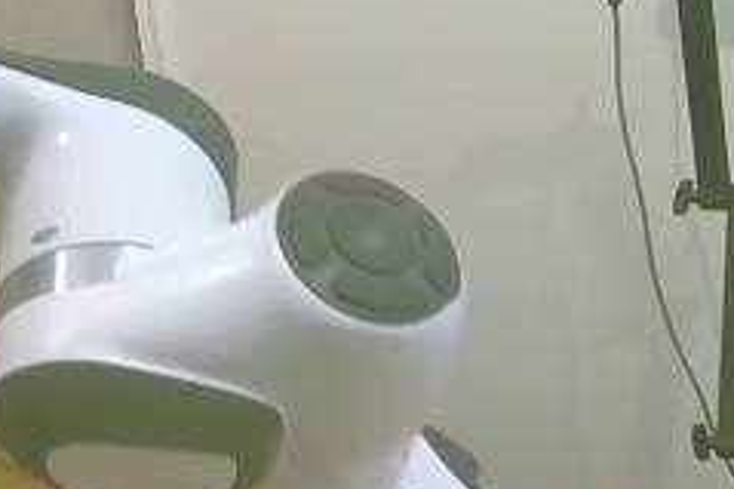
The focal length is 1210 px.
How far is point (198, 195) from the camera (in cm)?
47.1
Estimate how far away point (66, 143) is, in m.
0.472
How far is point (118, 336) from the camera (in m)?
0.415
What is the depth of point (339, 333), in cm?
40.3
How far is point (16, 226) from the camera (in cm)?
46.7
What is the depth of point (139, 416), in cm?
41.4
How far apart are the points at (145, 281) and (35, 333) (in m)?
0.043
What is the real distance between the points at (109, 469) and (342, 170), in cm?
13.6
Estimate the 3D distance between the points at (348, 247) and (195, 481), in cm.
10.4
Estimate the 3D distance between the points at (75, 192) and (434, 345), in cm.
14.7
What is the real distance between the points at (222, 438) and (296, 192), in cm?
9.0
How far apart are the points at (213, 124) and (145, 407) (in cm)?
13.9
